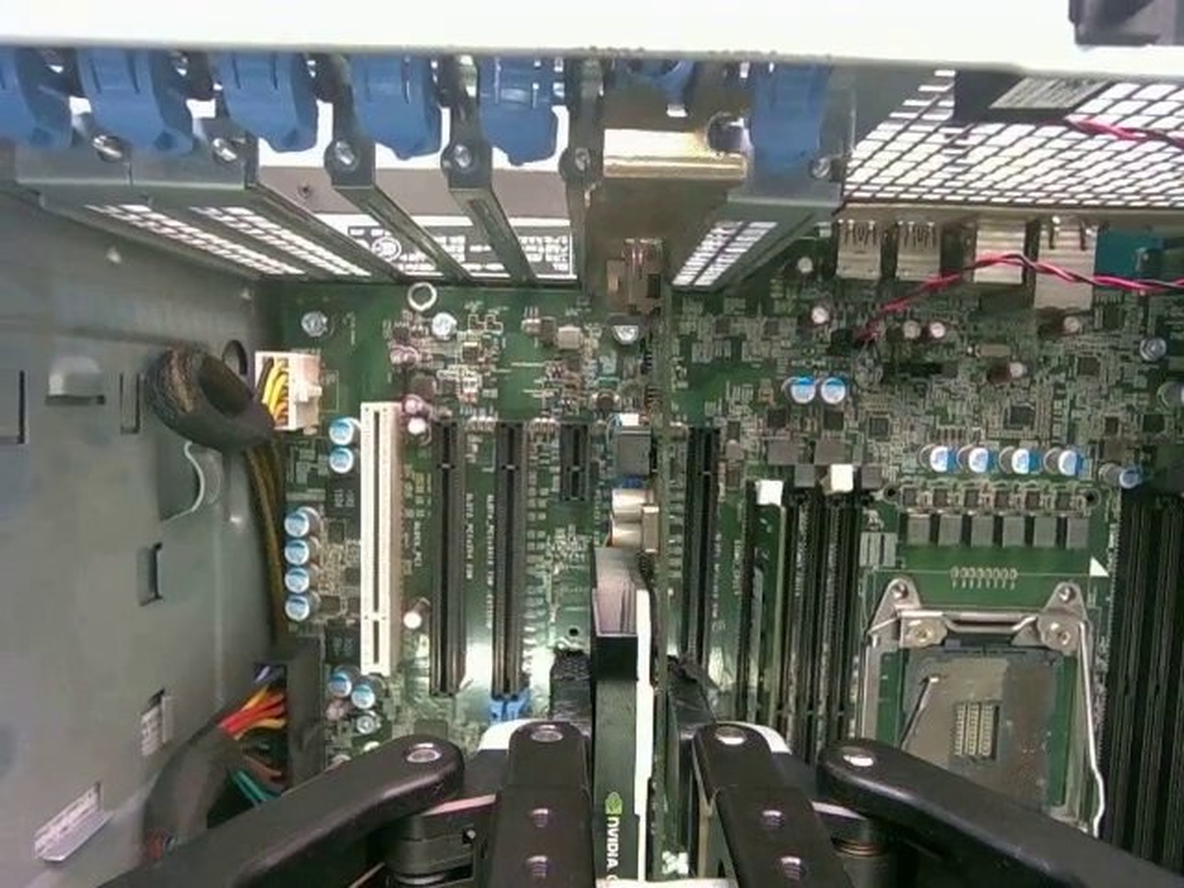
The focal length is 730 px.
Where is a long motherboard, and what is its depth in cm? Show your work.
Pixel: (890, 509)
Opposite edges: (288, 492), (1120, 558)
Apparent size = √((1120 - 288)² + (558 - 492)²) = 835 px
True size ≈ 27.4 cm
Depth = focal length × true size / apparent size = 730 × 27.4 / 835 = 24.0 cm
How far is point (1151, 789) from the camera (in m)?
0.242
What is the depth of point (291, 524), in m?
0.231
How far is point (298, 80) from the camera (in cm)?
11.2
